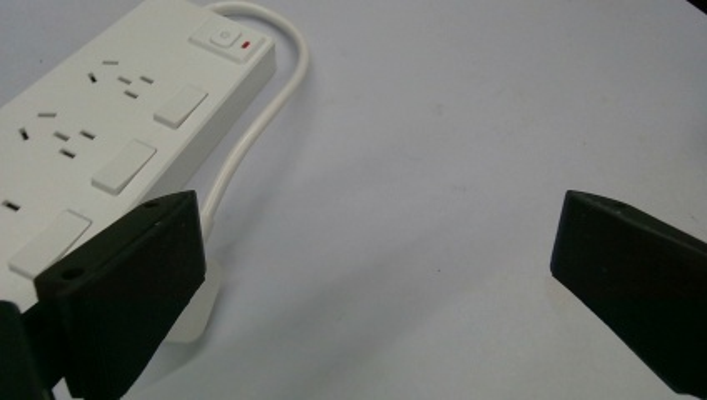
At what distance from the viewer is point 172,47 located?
0.212 meters

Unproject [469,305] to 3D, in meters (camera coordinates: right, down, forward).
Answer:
(0.062, 0.056, 0.193)

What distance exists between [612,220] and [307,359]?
0.451 feet

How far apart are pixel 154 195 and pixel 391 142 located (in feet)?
0.462

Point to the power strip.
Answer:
(92, 142)

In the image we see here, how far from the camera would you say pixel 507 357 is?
18.3cm

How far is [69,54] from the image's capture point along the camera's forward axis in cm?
22.6

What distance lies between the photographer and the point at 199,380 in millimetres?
156

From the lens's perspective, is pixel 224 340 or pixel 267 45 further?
pixel 267 45

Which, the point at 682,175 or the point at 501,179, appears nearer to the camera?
the point at 501,179

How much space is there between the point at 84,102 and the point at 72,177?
45mm

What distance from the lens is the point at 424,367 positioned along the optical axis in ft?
0.571

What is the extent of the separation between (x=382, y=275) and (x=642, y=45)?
1.184 ft

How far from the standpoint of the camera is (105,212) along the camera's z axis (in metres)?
0.160

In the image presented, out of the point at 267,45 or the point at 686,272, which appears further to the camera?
the point at 267,45

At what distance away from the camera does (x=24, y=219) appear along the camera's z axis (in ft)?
0.501

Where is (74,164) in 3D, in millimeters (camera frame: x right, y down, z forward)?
(-130, -17, 167)

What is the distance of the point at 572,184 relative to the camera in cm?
24.6
